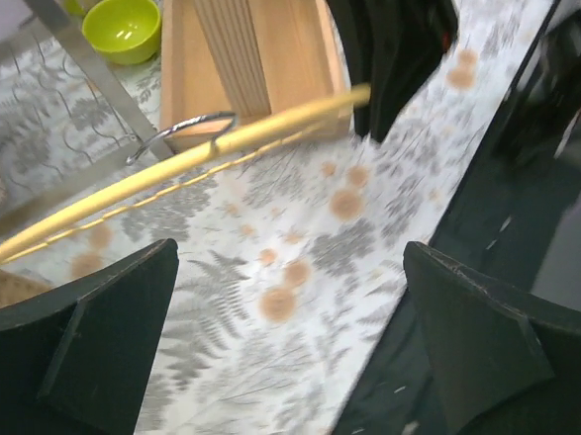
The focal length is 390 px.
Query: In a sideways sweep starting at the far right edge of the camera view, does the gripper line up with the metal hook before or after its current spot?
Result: after
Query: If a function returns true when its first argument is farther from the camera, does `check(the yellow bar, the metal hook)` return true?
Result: no
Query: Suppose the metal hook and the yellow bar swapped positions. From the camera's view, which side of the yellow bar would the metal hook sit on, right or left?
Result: right
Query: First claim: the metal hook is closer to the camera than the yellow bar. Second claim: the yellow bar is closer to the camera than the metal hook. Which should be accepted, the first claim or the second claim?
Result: the second claim
